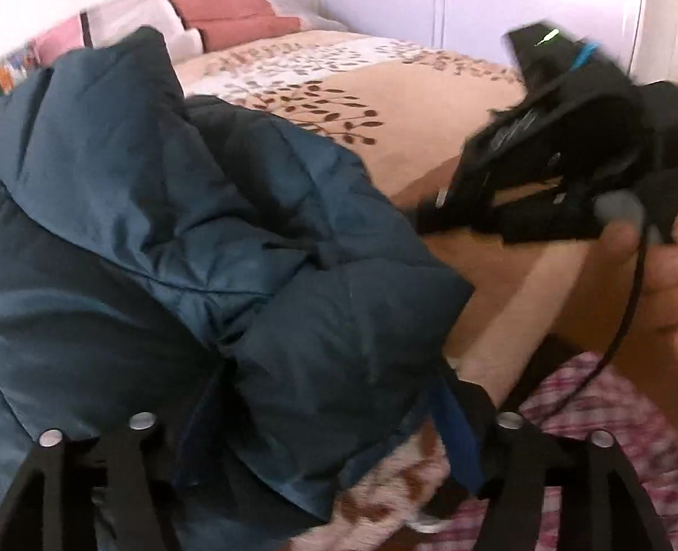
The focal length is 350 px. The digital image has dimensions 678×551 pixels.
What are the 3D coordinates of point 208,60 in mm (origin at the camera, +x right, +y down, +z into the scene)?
(-361, -604, 770)

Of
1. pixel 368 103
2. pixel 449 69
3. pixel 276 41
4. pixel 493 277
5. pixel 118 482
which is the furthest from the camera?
pixel 276 41

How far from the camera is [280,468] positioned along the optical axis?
0.095 metres

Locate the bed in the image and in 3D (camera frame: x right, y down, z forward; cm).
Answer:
[424,108], at (13.1, -25.2, 46.4)

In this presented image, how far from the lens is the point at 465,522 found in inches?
5.92

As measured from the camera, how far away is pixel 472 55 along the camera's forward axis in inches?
47.47

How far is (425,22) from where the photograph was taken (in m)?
1.253

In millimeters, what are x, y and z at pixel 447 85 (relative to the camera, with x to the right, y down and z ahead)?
(205, -353, 546)

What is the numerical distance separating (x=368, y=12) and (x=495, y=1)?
0.741 meters

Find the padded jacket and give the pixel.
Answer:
[154,248]

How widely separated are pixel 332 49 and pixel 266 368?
888 millimetres

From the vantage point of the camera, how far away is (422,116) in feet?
1.458

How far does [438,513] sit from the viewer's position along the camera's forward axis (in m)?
0.154

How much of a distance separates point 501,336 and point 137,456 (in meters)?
0.231

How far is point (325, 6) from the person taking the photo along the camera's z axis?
1578 millimetres

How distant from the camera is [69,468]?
5.1 centimetres

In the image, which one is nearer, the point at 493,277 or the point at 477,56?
the point at 493,277

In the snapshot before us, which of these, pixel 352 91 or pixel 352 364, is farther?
pixel 352 91

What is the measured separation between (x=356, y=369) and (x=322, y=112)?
44.1 cm
